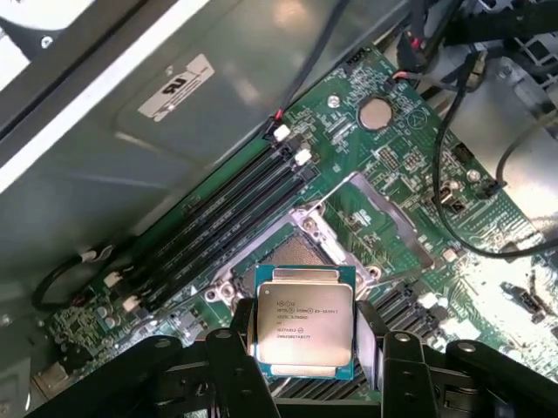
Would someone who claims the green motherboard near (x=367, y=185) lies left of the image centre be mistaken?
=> Yes
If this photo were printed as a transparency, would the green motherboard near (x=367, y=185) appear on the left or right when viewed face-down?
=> Left
